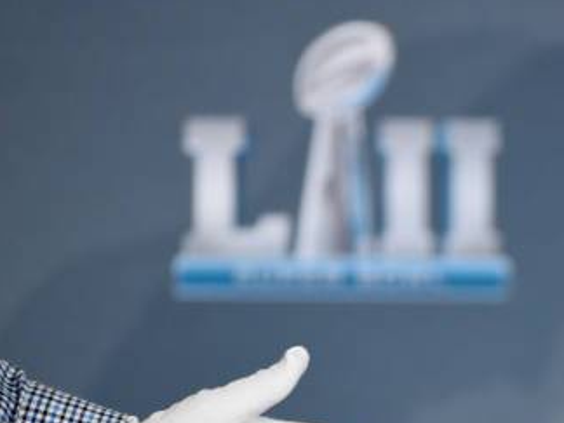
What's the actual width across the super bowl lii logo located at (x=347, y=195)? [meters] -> 0.406
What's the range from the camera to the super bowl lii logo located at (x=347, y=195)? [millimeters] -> 2315
